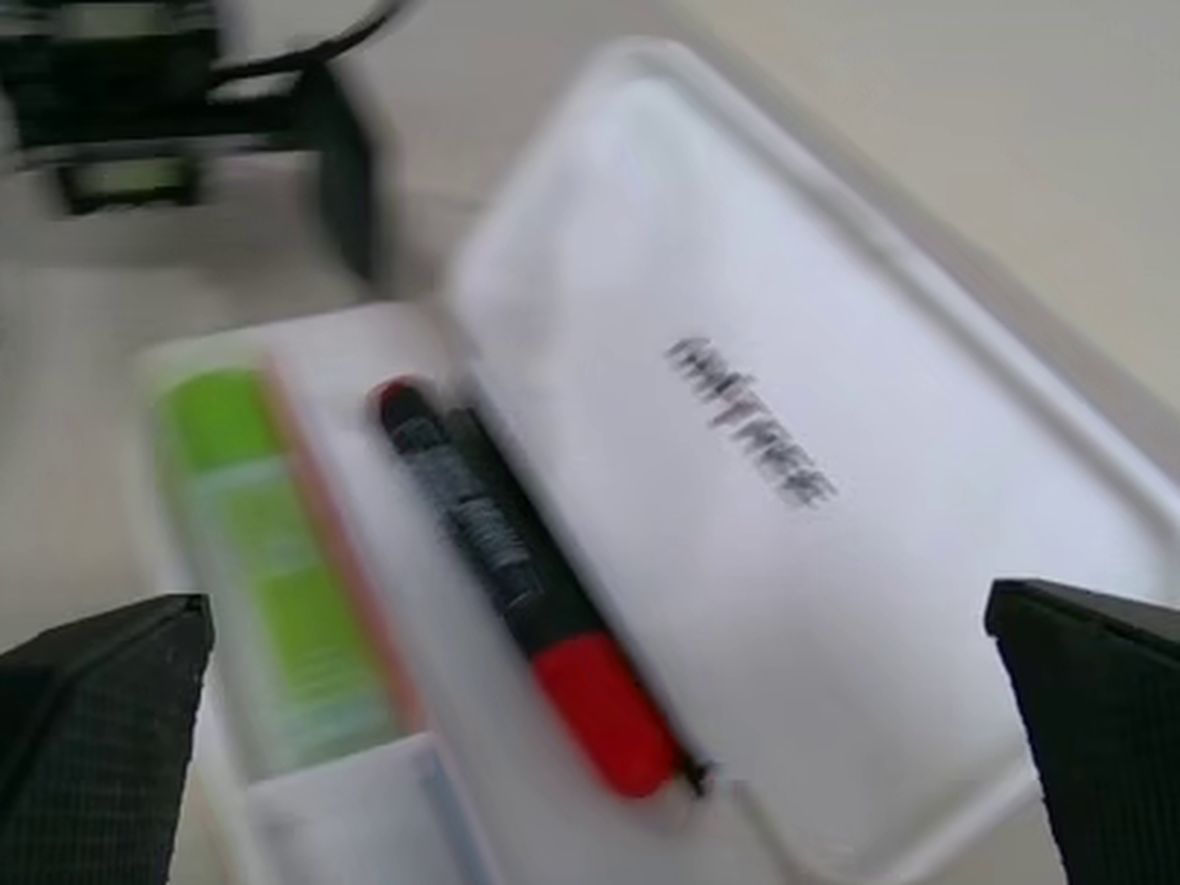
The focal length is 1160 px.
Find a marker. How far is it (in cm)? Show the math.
Pixel: (575, 662)
Opposite edges: (493, 606), (557, 565)
Apparent size = √((557 − 493)² + (606 − 565)²) = 76 px
Actual size ≈ 1.6 cm
Distance from the camera = focal length × actual size / apparent size = 1160 × 1.6 / 76 = 24.4 cm
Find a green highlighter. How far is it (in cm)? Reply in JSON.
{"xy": [310, 700], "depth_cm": 24.3}
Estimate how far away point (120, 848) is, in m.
0.078
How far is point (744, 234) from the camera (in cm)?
24.8
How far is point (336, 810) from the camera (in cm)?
22.8
